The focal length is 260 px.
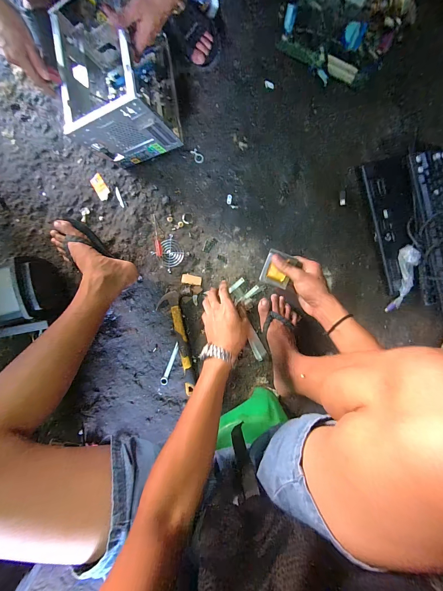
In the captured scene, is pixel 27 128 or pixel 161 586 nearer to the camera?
pixel 161 586

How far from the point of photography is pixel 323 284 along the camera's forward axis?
1.498ft

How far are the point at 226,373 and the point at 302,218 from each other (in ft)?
1.604

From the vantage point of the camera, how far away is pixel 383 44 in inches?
26.47

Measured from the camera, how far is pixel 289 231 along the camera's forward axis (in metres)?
0.706

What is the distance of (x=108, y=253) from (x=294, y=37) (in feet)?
2.479

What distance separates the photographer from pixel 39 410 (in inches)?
17.41

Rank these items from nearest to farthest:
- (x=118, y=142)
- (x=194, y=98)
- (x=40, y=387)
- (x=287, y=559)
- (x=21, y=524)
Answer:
(x=287, y=559) < (x=21, y=524) < (x=40, y=387) < (x=118, y=142) < (x=194, y=98)

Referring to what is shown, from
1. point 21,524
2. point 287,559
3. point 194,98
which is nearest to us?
point 287,559

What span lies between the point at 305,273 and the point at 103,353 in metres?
0.561

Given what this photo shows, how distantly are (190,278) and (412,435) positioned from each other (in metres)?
0.574

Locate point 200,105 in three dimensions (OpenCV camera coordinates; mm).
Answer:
(-58, -516, 695)

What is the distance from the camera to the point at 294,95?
0.702m

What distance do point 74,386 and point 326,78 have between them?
105.1cm

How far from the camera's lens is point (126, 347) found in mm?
694

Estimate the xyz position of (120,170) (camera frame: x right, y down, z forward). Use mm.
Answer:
(-273, -339, 694)

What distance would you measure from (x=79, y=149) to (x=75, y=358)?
1.859ft

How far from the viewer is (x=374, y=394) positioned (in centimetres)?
23.7

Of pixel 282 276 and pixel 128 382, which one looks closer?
pixel 282 276

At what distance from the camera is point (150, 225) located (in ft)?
2.296

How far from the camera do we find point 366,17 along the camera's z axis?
0.650 meters

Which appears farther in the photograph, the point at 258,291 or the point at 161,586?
the point at 258,291

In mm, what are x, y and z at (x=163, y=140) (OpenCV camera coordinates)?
(-140, -370, 612)
